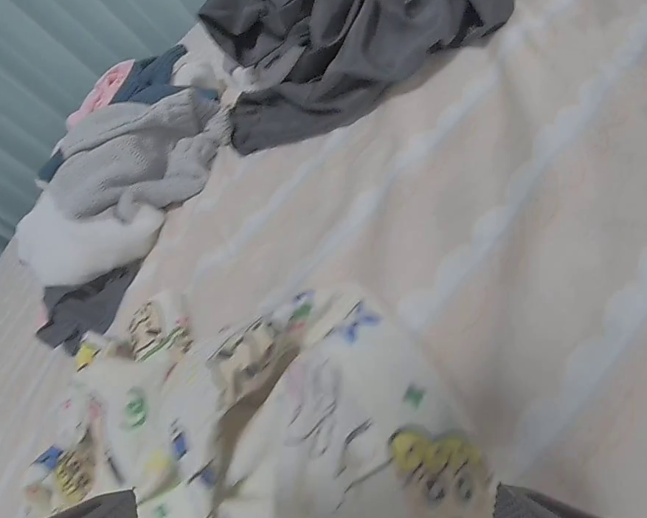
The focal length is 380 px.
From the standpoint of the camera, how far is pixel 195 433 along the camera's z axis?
15.8 centimetres

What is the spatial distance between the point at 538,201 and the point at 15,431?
21.29 inches

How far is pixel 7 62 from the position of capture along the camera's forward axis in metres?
0.918

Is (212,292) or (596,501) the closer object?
(596,501)

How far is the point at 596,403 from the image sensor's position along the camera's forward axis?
0.117 meters

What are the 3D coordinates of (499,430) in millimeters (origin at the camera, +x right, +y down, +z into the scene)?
(69, 64, 131)

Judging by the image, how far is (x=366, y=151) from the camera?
262mm

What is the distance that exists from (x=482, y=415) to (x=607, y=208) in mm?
110

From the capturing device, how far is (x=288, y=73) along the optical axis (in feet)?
1.091

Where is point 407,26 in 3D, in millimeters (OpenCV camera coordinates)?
(63, -174, 263)

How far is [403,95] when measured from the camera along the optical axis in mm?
273

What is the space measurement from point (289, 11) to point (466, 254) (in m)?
0.237

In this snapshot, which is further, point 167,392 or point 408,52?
point 408,52

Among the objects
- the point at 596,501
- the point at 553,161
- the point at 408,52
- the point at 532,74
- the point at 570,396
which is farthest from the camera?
the point at 408,52

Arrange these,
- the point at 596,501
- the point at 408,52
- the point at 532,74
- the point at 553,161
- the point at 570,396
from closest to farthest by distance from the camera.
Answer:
1. the point at 596,501
2. the point at 570,396
3. the point at 553,161
4. the point at 532,74
5. the point at 408,52

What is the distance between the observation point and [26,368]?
395 mm

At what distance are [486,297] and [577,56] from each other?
17.8 centimetres

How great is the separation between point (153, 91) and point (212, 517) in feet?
1.323

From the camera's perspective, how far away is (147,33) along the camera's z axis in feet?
3.884

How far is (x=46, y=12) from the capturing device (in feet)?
3.096

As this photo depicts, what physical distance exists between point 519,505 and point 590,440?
0.064 meters

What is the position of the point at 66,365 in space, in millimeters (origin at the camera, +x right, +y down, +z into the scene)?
(-266, 105, 335)

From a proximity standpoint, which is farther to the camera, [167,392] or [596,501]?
[167,392]
